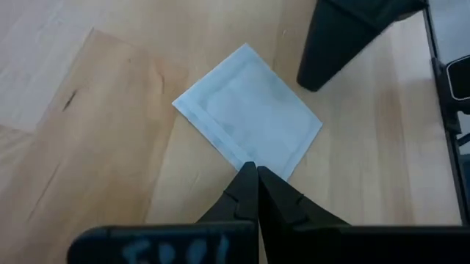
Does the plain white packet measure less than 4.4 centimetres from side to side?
No.
